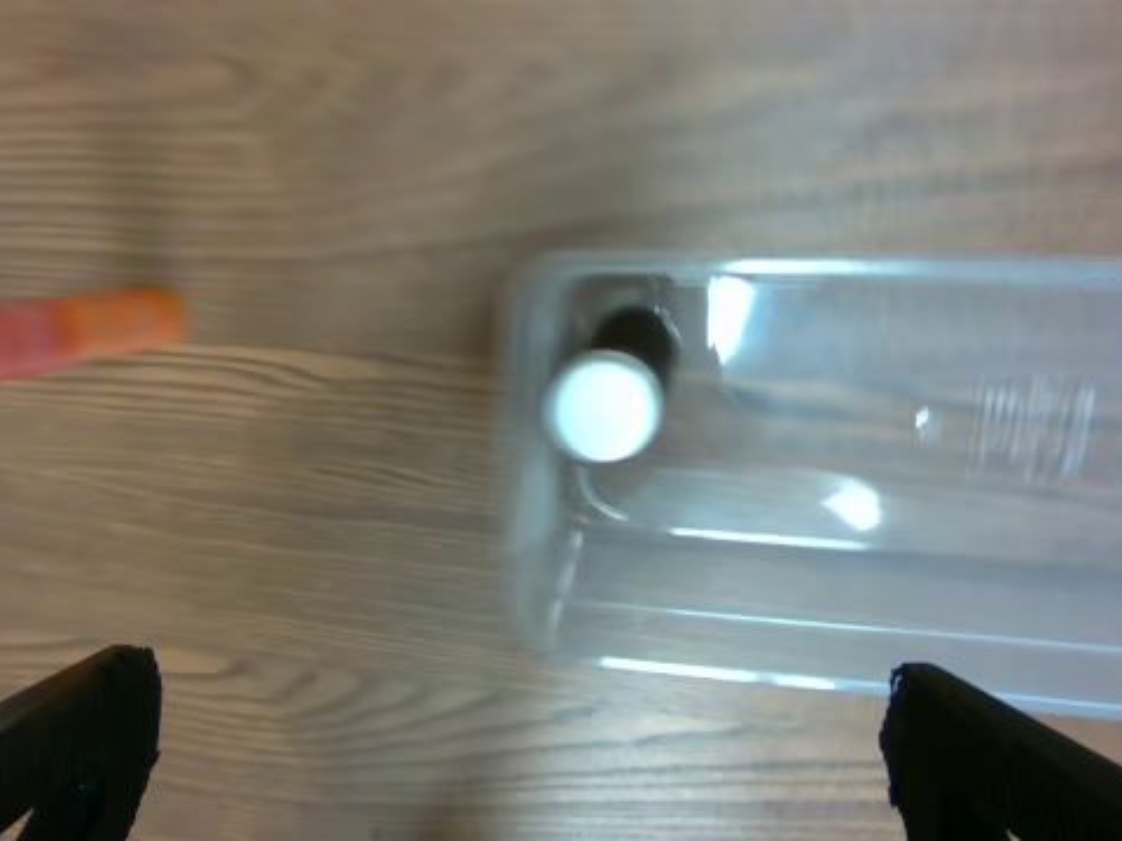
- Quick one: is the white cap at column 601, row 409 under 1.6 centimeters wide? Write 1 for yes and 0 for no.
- 0
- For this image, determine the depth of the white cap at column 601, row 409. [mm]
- around 212 millimeters
